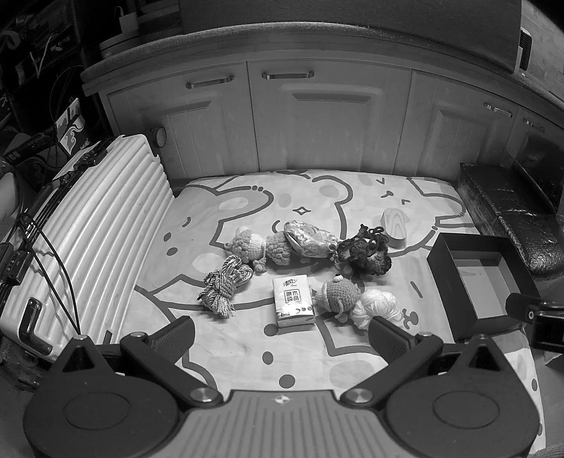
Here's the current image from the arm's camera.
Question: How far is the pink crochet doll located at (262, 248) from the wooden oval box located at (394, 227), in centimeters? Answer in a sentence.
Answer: The distance from the pink crochet doll located at (262, 248) to the wooden oval box located at (394, 227) is 25.6 cm.

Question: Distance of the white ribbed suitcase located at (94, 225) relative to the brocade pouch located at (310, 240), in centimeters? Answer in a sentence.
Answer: The distance of the brocade pouch located at (310, 240) from the white ribbed suitcase located at (94, 225) is about 35.2 cm.

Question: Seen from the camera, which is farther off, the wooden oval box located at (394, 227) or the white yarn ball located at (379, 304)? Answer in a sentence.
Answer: From the camera's viewpoint, the farther of the wooden oval box located at (394, 227) and the white yarn ball located at (379, 304) is the wooden oval box.

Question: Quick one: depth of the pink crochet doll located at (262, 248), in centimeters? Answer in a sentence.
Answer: The pink crochet doll located at (262, 248) appears at a camera distance of 43.8 cm.

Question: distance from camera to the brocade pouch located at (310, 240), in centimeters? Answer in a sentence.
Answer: The photo places the brocade pouch located at (310, 240) at a depth of 40.8 cm.

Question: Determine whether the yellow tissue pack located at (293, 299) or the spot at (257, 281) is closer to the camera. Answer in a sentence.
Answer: Of the yellow tissue pack located at (293, 299) and the spot at (257, 281), the shallower in depth is the yellow tissue pack located at (293, 299).

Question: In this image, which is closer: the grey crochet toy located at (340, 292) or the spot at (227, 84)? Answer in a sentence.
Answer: Of the grey crochet toy located at (340, 292) and the spot at (227, 84), the shallower in depth is the grey crochet toy located at (340, 292).

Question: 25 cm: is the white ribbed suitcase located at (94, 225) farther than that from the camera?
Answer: Yes

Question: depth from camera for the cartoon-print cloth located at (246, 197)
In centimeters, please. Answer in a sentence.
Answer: Relative to the camera, the cartoon-print cloth located at (246, 197) sits at a depth of 58.7 cm.

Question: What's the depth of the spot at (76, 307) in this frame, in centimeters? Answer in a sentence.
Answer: In this image, the depth of the spot at (76, 307) is roughly 28.0 cm.

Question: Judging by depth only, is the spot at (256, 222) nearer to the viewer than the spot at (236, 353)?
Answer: No

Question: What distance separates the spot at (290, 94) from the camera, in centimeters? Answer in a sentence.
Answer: The camera is separated from the spot at (290, 94) by 48.6 cm.

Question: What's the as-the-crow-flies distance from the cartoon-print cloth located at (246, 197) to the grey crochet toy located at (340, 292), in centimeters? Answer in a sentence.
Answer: The vector from the cartoon-print cloth located at (246, 197) to the grey crochet toy located at (340, 292) has a length of 33.8 cm.

